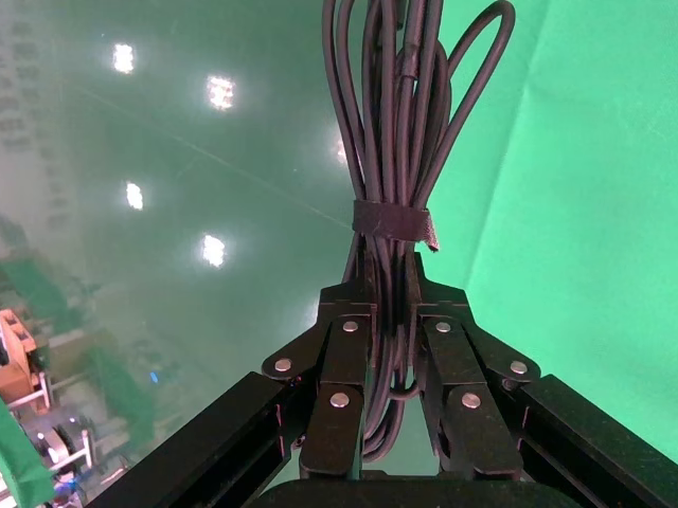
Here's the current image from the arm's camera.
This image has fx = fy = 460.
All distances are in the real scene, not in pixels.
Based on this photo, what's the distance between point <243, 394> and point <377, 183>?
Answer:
74 mm
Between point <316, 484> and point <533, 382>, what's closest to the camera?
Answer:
point <316, 484>
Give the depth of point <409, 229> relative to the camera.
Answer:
141 mm
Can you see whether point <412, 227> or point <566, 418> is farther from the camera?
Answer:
point <412, 227>
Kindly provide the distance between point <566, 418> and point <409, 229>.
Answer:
69 mm
